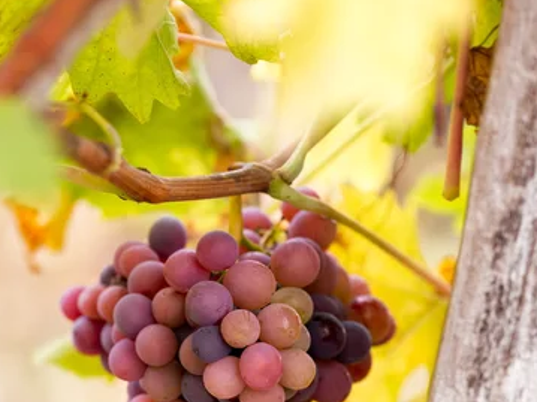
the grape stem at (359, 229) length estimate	74 millimetres
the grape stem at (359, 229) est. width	4 millimetres
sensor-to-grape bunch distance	478 millimetres
